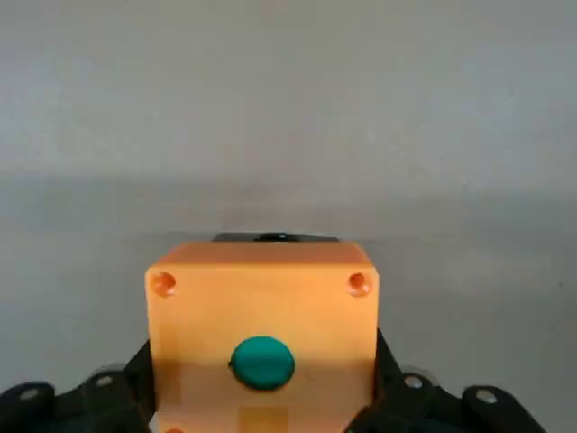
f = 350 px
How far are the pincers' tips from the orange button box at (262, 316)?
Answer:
roughly 4.4 centimetres
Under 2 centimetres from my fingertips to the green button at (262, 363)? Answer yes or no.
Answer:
No.
